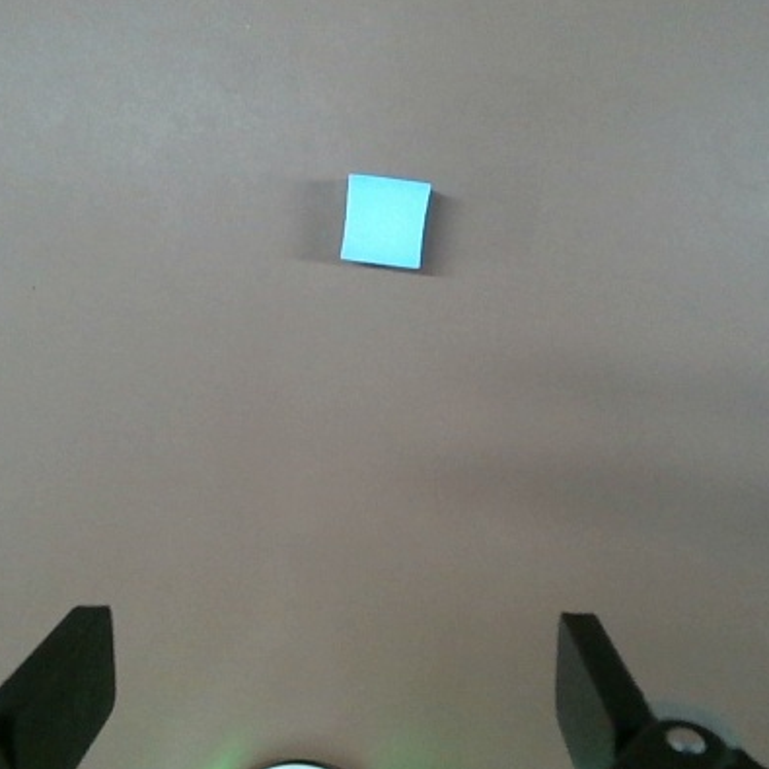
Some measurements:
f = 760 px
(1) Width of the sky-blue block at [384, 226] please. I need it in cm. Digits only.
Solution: 5.7
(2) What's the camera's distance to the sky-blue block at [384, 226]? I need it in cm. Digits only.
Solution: 55.3
